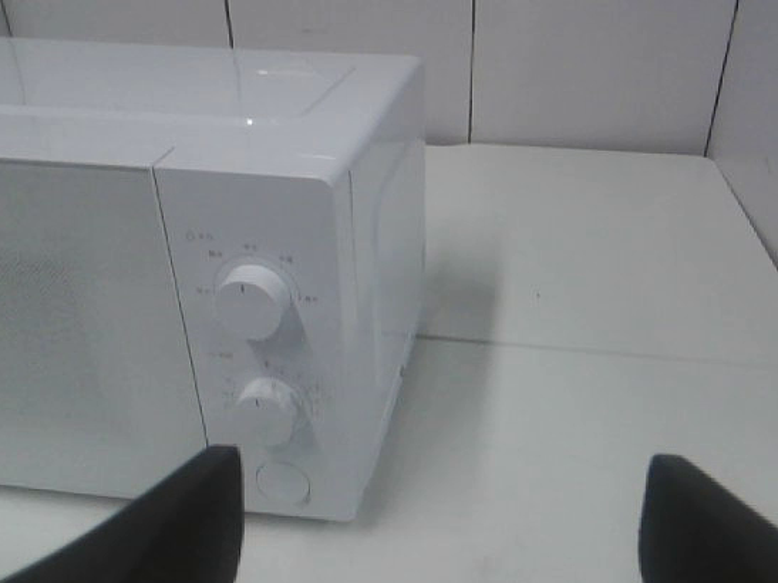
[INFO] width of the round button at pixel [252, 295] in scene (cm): 3.6
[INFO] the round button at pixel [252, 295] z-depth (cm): 36.8
